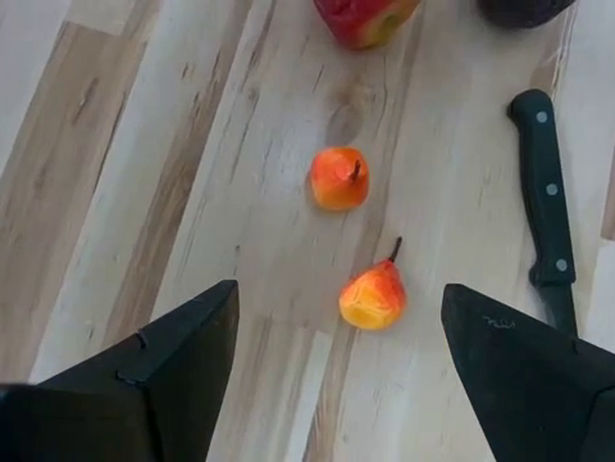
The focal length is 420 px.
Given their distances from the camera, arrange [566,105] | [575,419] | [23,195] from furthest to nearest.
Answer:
1. [566,105]
2. [23,195]
3. [575,419]

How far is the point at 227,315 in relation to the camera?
9.4cm

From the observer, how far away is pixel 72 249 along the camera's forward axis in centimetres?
19.6

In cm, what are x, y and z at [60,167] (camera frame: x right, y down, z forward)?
(-12.1, -3.1, 20.1)

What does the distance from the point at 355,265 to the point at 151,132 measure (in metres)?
0.12

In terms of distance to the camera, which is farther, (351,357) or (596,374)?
(351,357)

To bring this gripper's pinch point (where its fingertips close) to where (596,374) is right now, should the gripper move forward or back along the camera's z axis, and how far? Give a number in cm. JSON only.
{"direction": "back", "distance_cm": 4.8}

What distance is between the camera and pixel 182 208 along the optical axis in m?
0.21

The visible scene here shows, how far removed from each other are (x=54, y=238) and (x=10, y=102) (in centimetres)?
7.2

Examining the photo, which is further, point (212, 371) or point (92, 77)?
point (92, 77)

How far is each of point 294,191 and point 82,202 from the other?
10.4cm

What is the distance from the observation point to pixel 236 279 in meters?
0.20

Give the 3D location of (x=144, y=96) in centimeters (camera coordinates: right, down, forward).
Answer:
(-8.3, -6.8, 21.0)

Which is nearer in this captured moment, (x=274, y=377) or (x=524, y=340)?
(x=524, y=340)

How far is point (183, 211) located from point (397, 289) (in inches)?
4.34

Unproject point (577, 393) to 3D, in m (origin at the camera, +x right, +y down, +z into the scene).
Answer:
(0.040, 0.024, 0.061)

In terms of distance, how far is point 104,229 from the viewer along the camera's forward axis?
200mm

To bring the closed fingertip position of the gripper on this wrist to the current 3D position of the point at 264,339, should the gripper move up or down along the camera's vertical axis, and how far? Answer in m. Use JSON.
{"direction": "down", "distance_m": 0.033}

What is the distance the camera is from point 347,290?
19.4 cm

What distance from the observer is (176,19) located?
0.714 ft

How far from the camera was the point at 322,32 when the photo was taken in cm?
22.7

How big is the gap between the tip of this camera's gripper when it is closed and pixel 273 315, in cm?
10.1

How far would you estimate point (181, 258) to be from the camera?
0.664ft

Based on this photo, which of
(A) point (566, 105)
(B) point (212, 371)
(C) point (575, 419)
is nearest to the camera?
(C) point (575, 419)

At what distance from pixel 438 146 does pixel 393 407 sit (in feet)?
0.45

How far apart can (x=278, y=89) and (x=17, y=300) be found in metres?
0.16

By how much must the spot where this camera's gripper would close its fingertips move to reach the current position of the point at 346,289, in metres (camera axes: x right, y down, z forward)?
(0.009, 0.007, 0.085)
